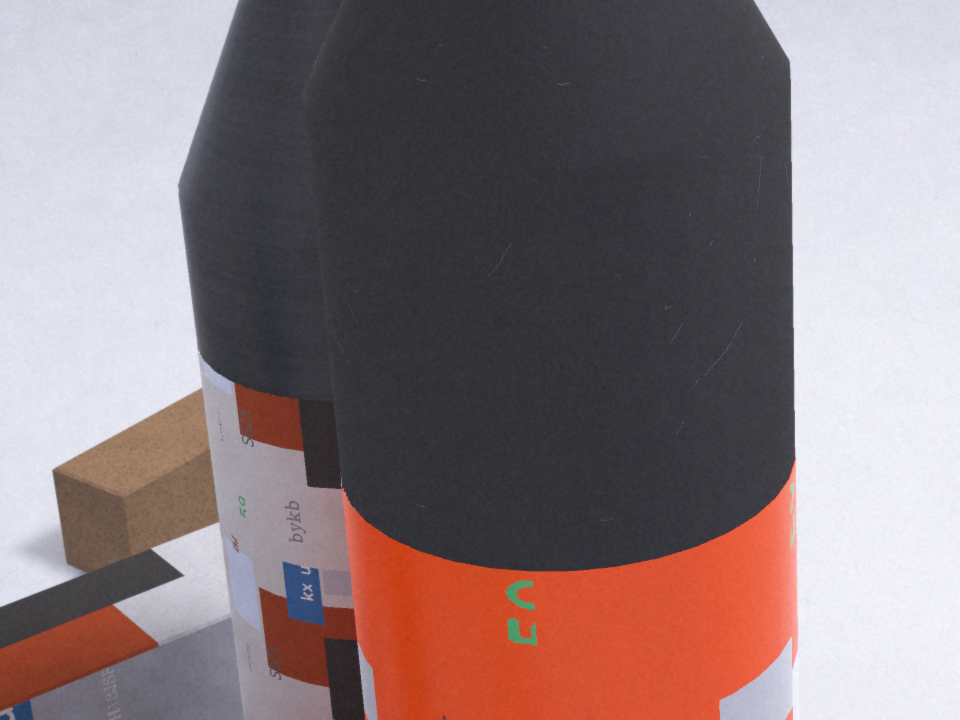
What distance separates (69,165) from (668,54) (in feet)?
2.23

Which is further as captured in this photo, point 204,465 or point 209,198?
point 204,465

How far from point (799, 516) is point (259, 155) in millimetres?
305

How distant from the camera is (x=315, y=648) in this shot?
1.853 ft

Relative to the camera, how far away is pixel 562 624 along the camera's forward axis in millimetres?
463

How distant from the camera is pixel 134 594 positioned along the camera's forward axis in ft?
2.25

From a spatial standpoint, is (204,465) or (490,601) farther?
(204,465)

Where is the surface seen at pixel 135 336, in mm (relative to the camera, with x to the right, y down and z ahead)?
(-124, -8, 923)

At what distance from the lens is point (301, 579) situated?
558 millimetres

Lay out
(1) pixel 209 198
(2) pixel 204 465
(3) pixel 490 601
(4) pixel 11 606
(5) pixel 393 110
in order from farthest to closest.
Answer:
(2) pixel 204 465
(4) pixel 11 606
(1) pixel 209 198
(3) pixel 490 601
(5) pixel 393 110

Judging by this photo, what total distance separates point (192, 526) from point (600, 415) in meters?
0.35

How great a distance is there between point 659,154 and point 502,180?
27 mm

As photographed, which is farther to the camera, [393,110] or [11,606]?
[11,606]

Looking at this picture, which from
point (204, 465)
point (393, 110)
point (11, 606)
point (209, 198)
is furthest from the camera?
point (204, 465)

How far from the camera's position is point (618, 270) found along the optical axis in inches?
17.05

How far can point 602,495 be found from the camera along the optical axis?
1.481 feet

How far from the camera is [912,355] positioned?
869 millimetres

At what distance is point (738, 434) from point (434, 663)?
7.2 centimetres

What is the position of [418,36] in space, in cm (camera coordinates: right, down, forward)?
(-1.0, -5.4, 43.1)

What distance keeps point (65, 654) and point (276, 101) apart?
201 mm

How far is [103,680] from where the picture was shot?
655mm

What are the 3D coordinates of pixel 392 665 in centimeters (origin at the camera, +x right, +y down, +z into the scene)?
(-1.7, 5.8, 48.8)

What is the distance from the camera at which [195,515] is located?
0.77 meters
